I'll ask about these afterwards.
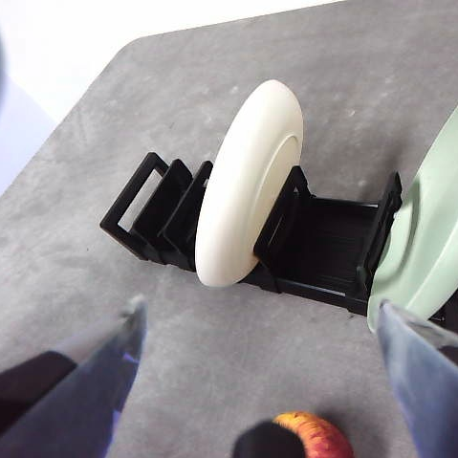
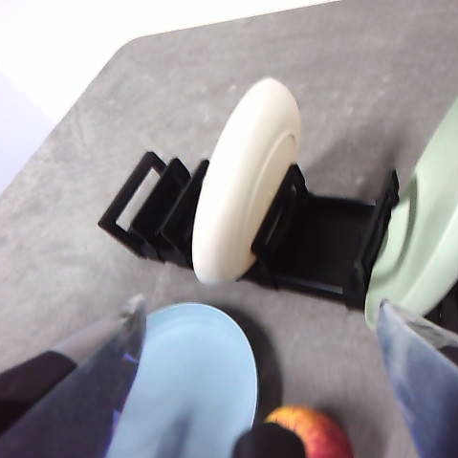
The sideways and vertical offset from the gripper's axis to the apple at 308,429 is 3 cm to the right and 17 cm down.
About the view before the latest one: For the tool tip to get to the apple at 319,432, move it 4 cm to the right, 17 cm down and 11 cm forward.
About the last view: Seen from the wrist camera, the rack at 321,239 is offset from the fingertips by 6 cm to the right.
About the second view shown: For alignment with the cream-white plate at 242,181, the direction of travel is left.
